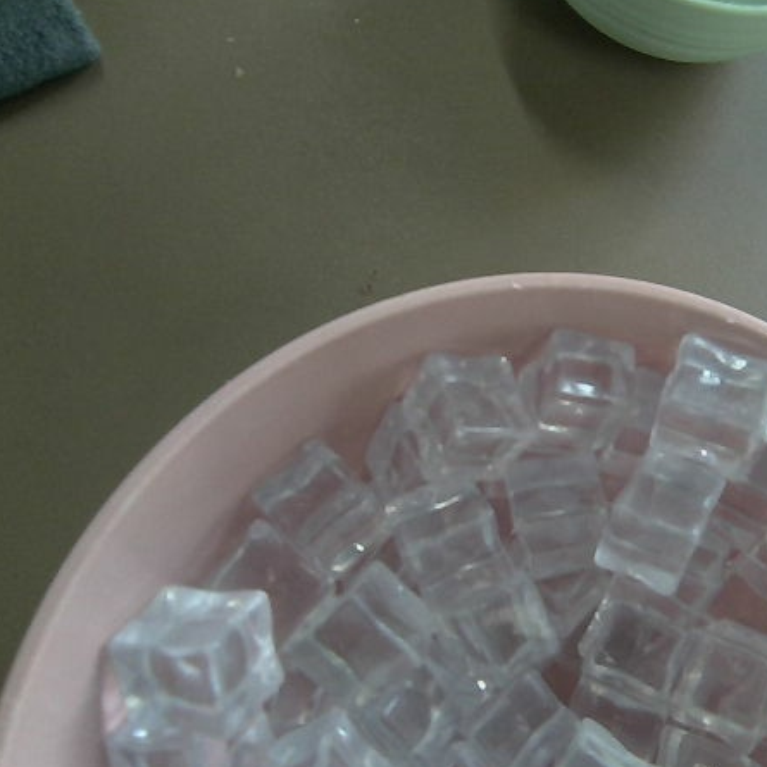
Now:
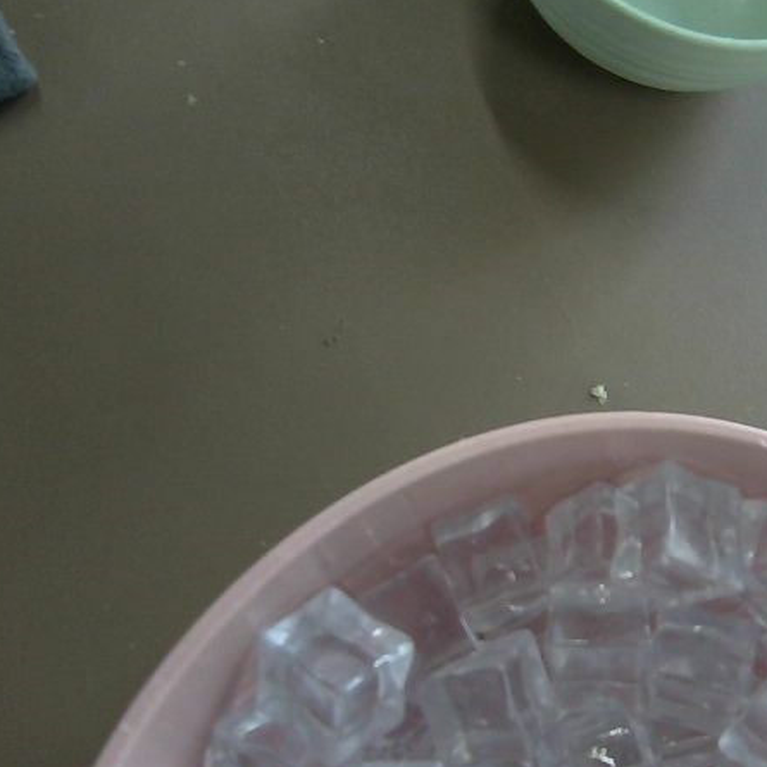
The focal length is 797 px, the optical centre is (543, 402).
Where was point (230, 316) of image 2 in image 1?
[273, 265]
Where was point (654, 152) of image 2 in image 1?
[665, 121]
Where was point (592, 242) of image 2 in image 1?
[607, 202]
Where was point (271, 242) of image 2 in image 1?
[311, 199]
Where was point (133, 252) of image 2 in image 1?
[186, 207]
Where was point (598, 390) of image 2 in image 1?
hidden
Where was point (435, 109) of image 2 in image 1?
[461, 81]
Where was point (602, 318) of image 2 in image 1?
[617, 271]
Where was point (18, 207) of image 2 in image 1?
[83, 166]
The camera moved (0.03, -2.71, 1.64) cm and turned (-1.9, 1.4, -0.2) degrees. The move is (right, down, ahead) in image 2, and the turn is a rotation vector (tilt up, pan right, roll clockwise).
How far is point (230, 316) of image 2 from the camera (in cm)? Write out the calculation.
Same point in image 1: (273, 265)
Lens distortion: small
Without the rotation = (273, 265) rotated by (1.9, -1.4, 0.2) degrees = (250, 235)
Shift in y = 235 − 316 = -81 px
Pixels from centre = 235 − 402 = -167 px
Depth = (focal length × move down − pixels from centre × move ahead) / shift = (797 × (-2.71) − (-167) × 1.64) / (-81) = (-2159.87 − (-273.88)) / (-81) = -1885.99 / (-81) = 23.3 cm
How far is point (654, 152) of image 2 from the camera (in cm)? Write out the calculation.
Same point in image 1: (665, 121)
Lens distortion: small
Without the rotation = (665, 121) rotated by (1.9, -1.4, 0.2) degrees = (648, 92)
Shift in y = 92 − 152 = -60 px
Pixels from centre = 92 − 402 = -310 px
Depth = (focal length × move down − pixels from centre × move ahead) / shift = (797 × (-2.71) − (-310) × 1.64) / (-60) = (-2159.87 − (-508.4)) / (-60) = -1651.47 / (-60) = 27.5 cm
